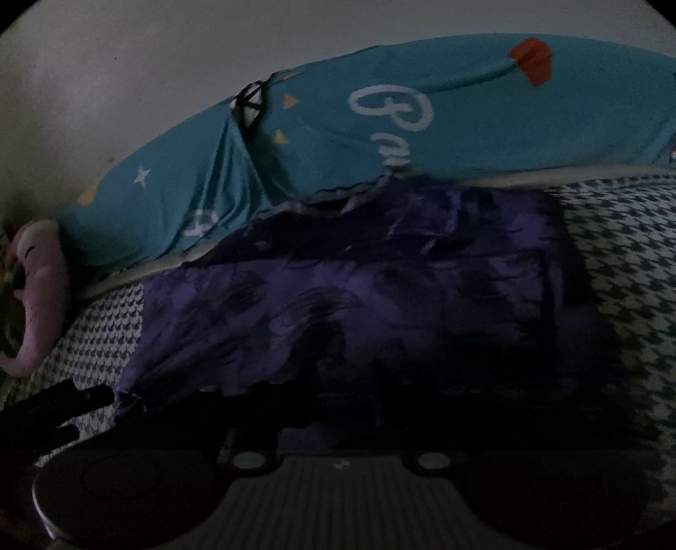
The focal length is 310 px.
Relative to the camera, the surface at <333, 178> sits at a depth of 33.3 cm.
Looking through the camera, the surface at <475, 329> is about 17.9 cm away.
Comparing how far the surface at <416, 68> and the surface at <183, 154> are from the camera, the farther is the surface at <183, 154>.
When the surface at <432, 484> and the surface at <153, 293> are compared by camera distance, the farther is the surface at <153, 293>.
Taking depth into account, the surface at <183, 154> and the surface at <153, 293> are 18.9 cm apart.
